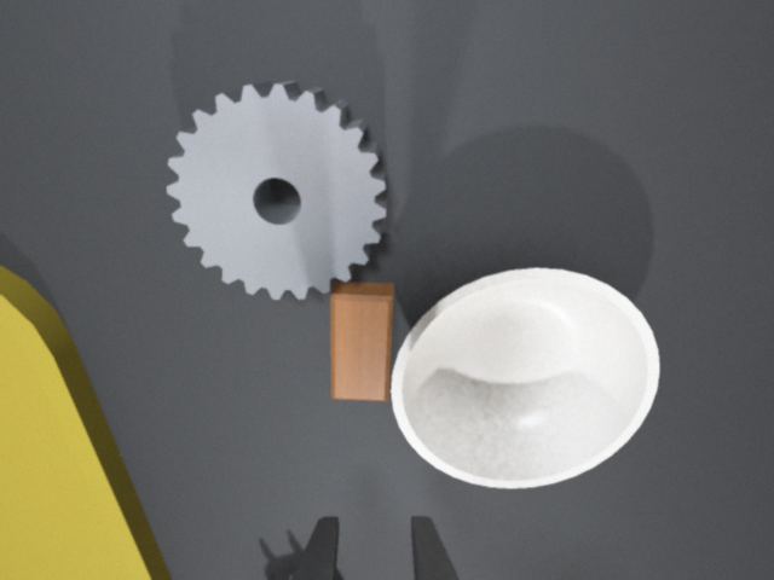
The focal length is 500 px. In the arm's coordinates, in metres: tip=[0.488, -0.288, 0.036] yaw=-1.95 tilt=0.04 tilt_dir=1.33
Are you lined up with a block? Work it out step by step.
Block: at (360, 340)
Going straight down, the gripper lands at: (380, 406)
Error right in the picture ≈ -0.005 m
Error up in the picture ≈ 0.035 m
Picture right, in the arm's axes = (cos(yaw), sin(yaw)) = (cos(-1.95), sin(-1.95)) = (-0.370, -0.929)
Picture up, in the arm's axes = (-sin(yaw), cos(yaw)) = (0.929, -0.370)
Move = error right × picture right + error up × picture up = -0.005 × (-0.370, -0.929) + 0.035 × (0.929, -0.370) = (0.034, -0.008) m
Target = tip + move = (0.488, -0.288) + (0.034, -0.008) = (0.522, -0.296) m
Distance to move = √(0.034² + (-0.008)²) = 0.035 m
Lined up (within 0.02 m)? 0.035 ≥ 0.02, so no
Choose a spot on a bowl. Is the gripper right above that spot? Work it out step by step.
Bowl: at (525, 378)
Going straight down, the gripper lands at: (380, 406)
Error right in the picture ≈ 0.049 m
Error up in the picture ≈ 0.015 m
Picture right, in the arm's axes = (cos(yaw), sin(yaw)) = (cos(-1.95), sin(-1.95)) = (-0.370, -0.929)
Picture up, in the arm's axes = (-sin(yaw), cos(yaw)) = (0.929, -0.370)
Move = error right × picture right + error up × picture up = 0.049 × (-0.370, -0.929) + 0.015 × (0.929, -0.370) = (-0.004, -0.051) m
Target = tip + move = (0.488, -0.288) + (-0.004, -0.051) = (0.484, -0.339) m
Distance to move = √((-0.004)² + (-0.051)²) = 0.051 m
Lined up (within 0.02 m)? 0.051 ≥ 0.02, so no
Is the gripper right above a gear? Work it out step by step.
Gear: at (252, 210)
Going straight down, the gripper lands at: (380, 406)
Error right in the picture ≈ -0.032 m
Error up in the picture ≈ 0.075 m
Picture right, in the arm's axes = (cos(yaw), sin(yaw)) = (cos(-1.95), sin(-1.95)) = (-0.370, -0.929)
Picture up, in the arm's axes = (-sin(yaw), cos(yaw)) = (0.929, -0.370)
Move = error right × picture right + error up × picture up = -0.032 × (-0.370, -0.929) + 0.075 × (0.929, -0.370) = (0.082, 0.002) m
Target = tip + move = (0.488, -0.288) + (0.082, 0.002) = (0.570, -0.286) m
Distance to move = √(0.082² + 0.002²) = 0.082 m
Lined up (within 0.02 m)? 0.082 ≥ 0.02, so no
